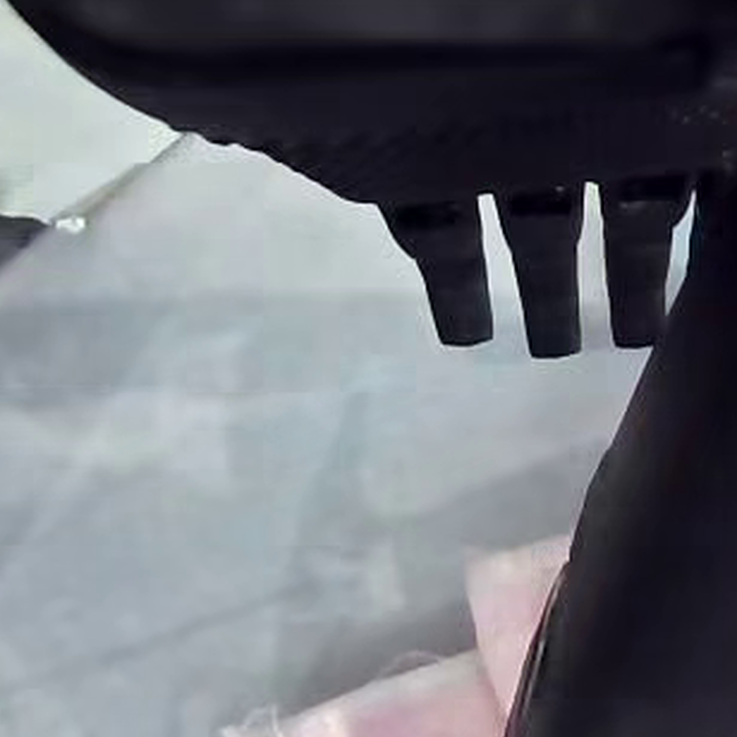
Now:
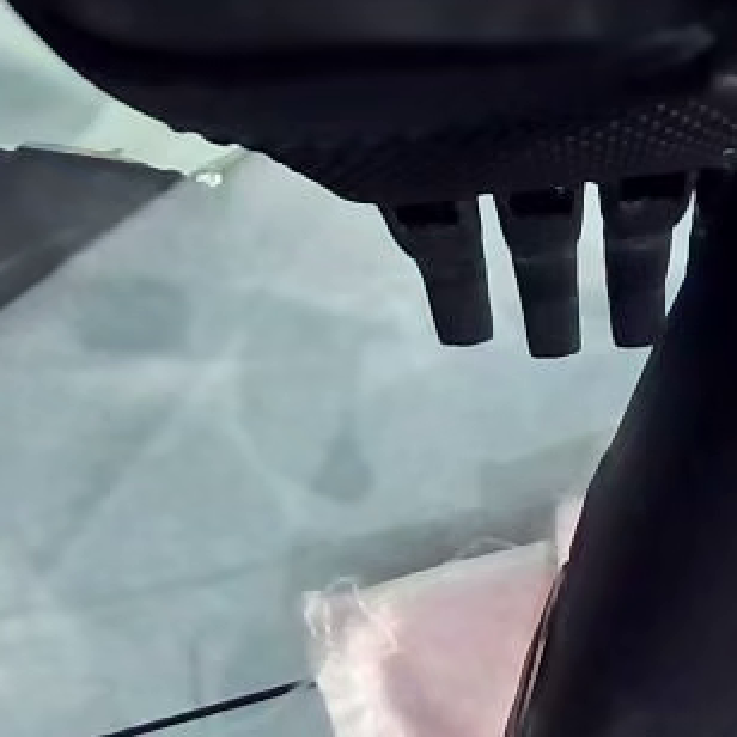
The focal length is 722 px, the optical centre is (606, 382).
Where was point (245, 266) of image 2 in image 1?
[123, 317]
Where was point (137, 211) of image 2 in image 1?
[0, 268]
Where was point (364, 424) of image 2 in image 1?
[264, 477]
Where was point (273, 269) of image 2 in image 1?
[154, 317]
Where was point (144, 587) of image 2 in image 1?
[42, 676]
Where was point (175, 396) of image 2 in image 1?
[59, 463]
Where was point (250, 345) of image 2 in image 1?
[135, 402]
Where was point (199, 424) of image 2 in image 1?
[87, 492]
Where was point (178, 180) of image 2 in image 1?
[38, 229]
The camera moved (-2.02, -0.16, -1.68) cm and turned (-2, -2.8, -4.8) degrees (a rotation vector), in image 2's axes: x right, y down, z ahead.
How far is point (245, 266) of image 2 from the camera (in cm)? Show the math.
Same point in image 1: (123, 317)
Lens distortion: small
Corrected for the turn = (123, 317) rotated by (2, 2.8, 4.8) degrees = (178, 256)
Parallax in x = 178 - 245 = -67 px
Pixels from centre = 178 - 606 = -428 px
Depth = (focal length * move right - pixels from centre * move ahead) / parallax = (722 * (-2.02) - (-428) * (-1.68)) / (-67) = (-1458.44 - 719.04) / (-67) = -2177.48 / (-67) = 32.5 cm
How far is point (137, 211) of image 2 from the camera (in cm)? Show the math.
Same point in image 1: (0, 268)
Lens distortion: small
Corrected for the turn = (0, 268) rotated by (2, 2.8, 4.8) degrees = (66, 199)
Parallax in x = 66 - 137 = -71 px
Pixels from centre = 66 - 606 = -540 px
Depth = (focal length * move right - pixels from centre * move ahead) / parallax = (722 * (-2.02) - (-540) * (-1.68)) / (-71) = (-1458.44 - 907.2) / (-71) = -2365.64 / (-71) = 33.3 cm
